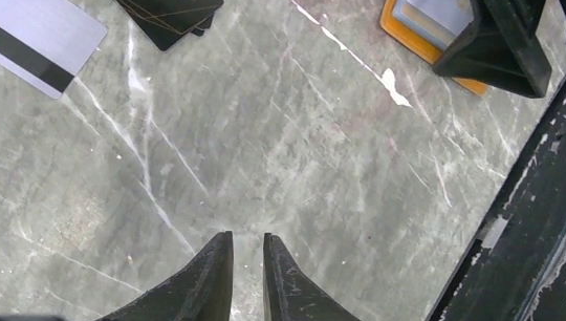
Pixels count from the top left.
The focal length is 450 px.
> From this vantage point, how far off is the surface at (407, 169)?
Somewhere near 339 mm.
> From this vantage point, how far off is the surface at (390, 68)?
Somewhere near 341 mm.
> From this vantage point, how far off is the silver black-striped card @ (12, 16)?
Somewhere near 260 mm.
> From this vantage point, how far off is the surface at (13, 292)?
Somewhere near 247 mm.
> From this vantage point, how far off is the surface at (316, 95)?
Somewhere near 320 mm.
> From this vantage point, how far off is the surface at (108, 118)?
Somewhere near 273 mm.
